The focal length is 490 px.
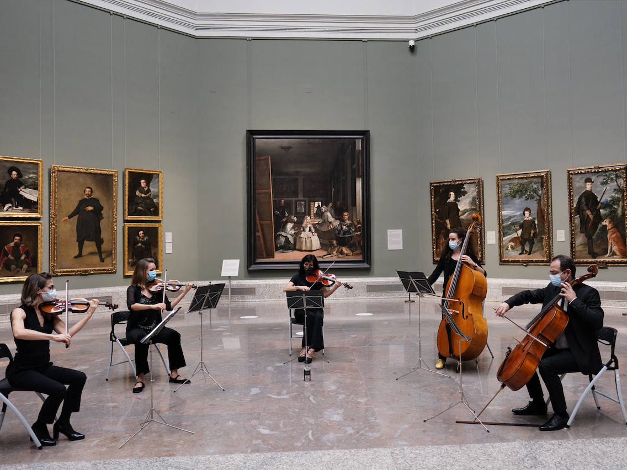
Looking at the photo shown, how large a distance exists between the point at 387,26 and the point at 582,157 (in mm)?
6663

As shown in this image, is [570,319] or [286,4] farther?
[286,4]

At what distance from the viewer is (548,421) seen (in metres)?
4.47

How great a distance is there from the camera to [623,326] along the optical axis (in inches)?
378

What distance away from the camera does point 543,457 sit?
12.8 feet

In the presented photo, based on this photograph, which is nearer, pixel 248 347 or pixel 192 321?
pixel 248 347

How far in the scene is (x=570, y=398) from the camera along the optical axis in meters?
5.31

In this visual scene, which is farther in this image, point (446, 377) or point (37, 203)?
point (37, 203)

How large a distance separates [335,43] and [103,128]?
7098mm

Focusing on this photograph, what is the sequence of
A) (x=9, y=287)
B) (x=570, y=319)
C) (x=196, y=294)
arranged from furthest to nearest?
(x=9, y=287)
(x=196, y=294)
(x=570, y=319)

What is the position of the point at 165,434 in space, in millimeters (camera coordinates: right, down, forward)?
(-1336, 1797, 4406)

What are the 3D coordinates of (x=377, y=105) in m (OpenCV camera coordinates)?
(1.91, -3.87, 14.78)

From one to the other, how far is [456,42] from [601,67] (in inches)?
152

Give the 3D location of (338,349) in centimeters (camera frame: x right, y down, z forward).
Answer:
(39, 182, 788)

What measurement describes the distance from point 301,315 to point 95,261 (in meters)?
6.93

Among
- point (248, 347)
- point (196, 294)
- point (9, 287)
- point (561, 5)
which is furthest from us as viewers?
point (561, 5)

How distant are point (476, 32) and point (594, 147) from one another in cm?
457

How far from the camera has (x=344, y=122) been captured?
14617 millimetres

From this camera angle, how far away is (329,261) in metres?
14.3

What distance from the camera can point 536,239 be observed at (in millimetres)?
12881

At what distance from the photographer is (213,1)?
1429cm

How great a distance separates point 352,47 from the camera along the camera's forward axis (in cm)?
1478

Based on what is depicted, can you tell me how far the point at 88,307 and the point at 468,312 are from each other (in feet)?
14.2
